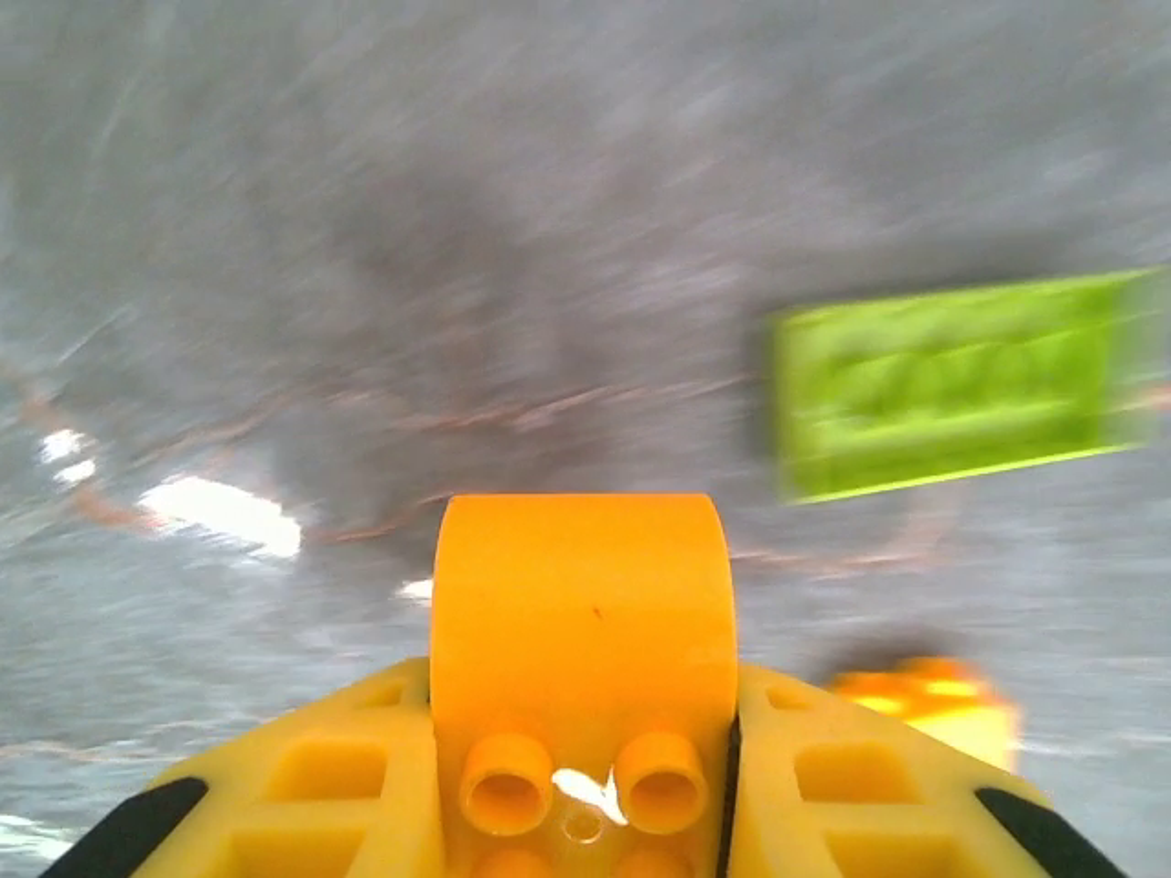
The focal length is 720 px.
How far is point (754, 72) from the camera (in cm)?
11.4
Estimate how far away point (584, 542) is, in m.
0.078
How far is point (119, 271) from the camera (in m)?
0.103
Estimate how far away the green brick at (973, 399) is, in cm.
12.9
